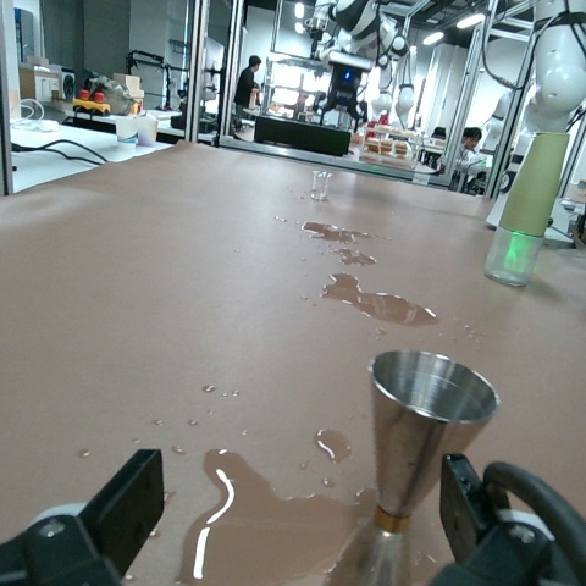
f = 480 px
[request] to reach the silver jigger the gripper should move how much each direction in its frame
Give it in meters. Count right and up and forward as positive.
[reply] +0.041, +0.023, -0.010
